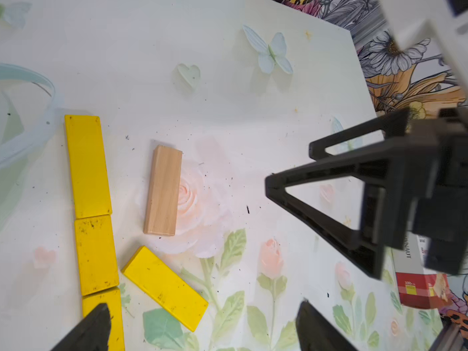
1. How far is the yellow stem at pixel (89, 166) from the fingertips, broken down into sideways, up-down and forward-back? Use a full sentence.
Expressed in the hand's own frame, the displacement to the yellow stem at pixel (89, 166) is 10.7cm left, 1.4cm up and 13.0cm forward.
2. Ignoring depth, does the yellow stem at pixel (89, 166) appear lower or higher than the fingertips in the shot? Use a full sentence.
In the shot, the yellow stem at pixel (89, 166) appears higher than the fingertips.
